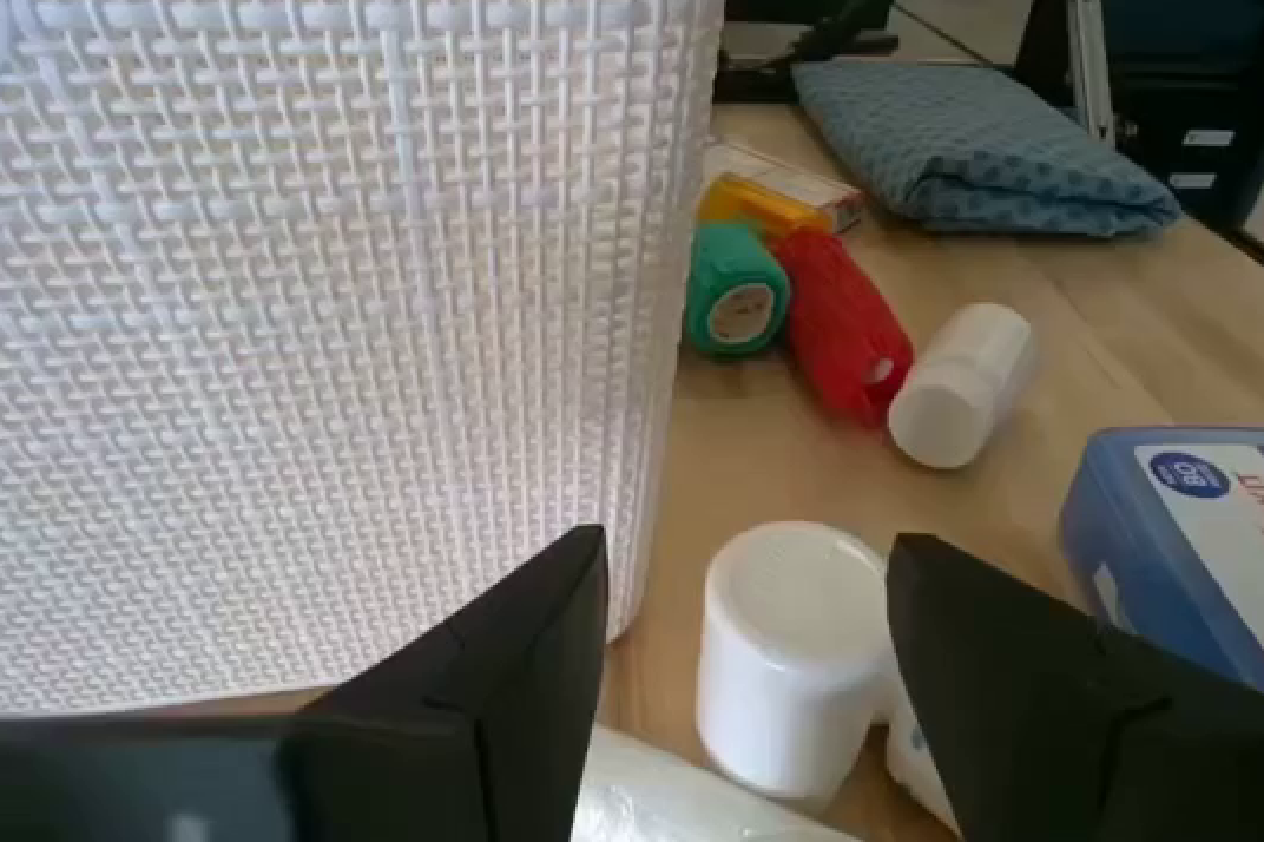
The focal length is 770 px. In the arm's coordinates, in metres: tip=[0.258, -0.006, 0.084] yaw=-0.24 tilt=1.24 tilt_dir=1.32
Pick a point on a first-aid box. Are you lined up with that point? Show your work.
First-aid box: pixel (1246, 531)
Going straight down, the gripper lands at: (714, 817)
Gap right in the picture ~ 0.149 m
Gap up in the picture ~ 0.070 m
Picture right, in the arm's axes = (cos(yaw), sin(yaw)) = (cos(-0.24), sin(-0.24)) = (0.971, -0.238)
Picture up, in the arm's axes = (-sin(yaw), cos(yaw)) = (0.238, 0.971)
Move = gap right * picture right + gap up * picture up = 0.149 * (0.971, -0.238) + 0.070 * (0.238, 0.971) = (0.161, 0.033) m
New position = tip + move = (0.258, -0.006) + (0.161, 0.033) = (0.419, 0.027) m
Distance to move = sqrt(0.161**2 + 0.033**2) = 0.164 m
Lined up (within 0.02 m)? 0.164 >= 0.02, so no
